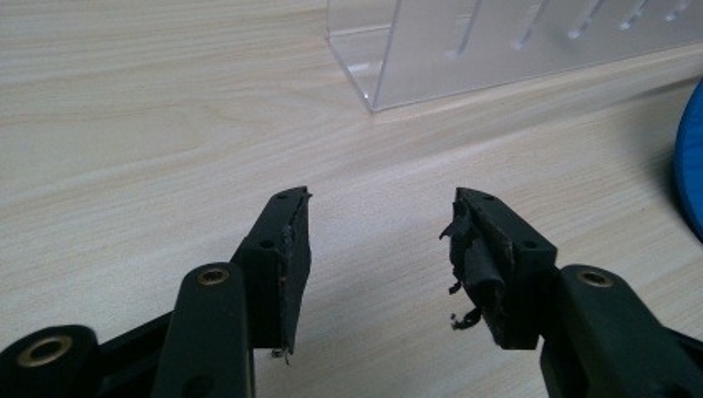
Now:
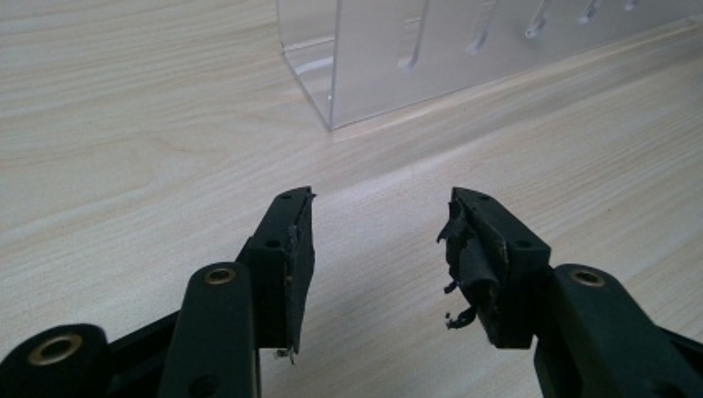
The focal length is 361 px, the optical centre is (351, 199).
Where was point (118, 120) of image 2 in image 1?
[169, 86]
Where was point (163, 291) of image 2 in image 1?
[209, 246]
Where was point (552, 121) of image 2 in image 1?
[588, 122]
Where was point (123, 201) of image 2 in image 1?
[173, 161]
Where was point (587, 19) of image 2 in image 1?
[628, 25]
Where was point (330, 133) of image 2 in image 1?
[372, 115]
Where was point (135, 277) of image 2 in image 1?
[182, 232]
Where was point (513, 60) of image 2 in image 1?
[552, 60]
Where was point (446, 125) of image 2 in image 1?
[484, 117]
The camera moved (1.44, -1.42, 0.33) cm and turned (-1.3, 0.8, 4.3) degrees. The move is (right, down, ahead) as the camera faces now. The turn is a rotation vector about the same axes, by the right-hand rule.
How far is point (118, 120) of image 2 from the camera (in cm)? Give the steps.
Match in image 1: (169, 86)
Lens distortion: small
With the camera's turn undone = (169, 86) rotated by (1.3, -0.8, -4.3) degrees = (153, 90)
Shift in x = 153 - 118 = 35 px
Pixels from centre = 153 - 351 = -198 px
Depth = (focal length * move right - pixels from centre * move ahead) / shift = (361 * 1.44 - (-198) * 0.33) / 35 = (519.84 - (-65.34)) / 35 = 585.18 / 35 = 16.7 cm
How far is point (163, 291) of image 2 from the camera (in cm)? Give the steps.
Match in image 1: (209, 246)
Lens distortion: small
With the camera's turn undone = (209, 246) rotated by (1.3, -0.8, -4.3) degrees = (207, 249)
Shift in x = 207 - 163 = 44 px
Pixels from centre = 207 - 351 = -144 px
Depth = (focal length * move right - pixels from centre * move ahead) / shift = (361 * 1.44 - (-144) * 0.33) / 44 = (519.84 - (-47.52)) / 44 = 567.36 / 44 = 12.9 cm
